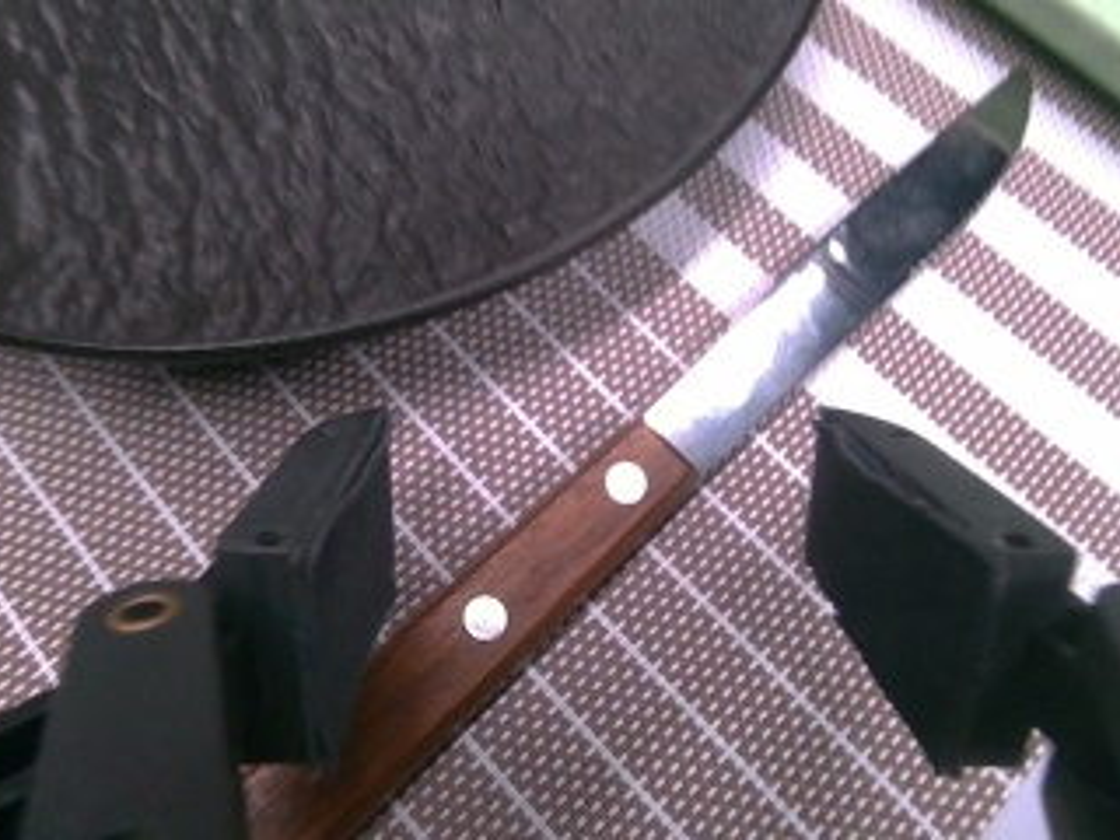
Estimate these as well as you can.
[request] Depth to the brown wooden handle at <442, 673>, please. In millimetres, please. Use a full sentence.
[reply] Along the camera's viewing axis, the brown wooden handle at <442, 673> is 94 millimetres out.
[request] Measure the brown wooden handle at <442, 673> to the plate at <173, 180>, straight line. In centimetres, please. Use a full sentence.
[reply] Taking depth into account, the brown wooden handle at <442, 673> and the plate at <173, 180> are 8.7 centimetres apart.
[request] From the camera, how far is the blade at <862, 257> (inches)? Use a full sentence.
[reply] The camera is separated from the blade at <862, 257> by 5.0 inches.
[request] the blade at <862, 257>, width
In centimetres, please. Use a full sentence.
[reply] The blade at <862, 257> measures 1.4 centimetres across.
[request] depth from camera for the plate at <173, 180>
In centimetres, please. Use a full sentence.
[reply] From the viewpoint of this photo, the plate at <173, 180> is 12.0 centimetres away.
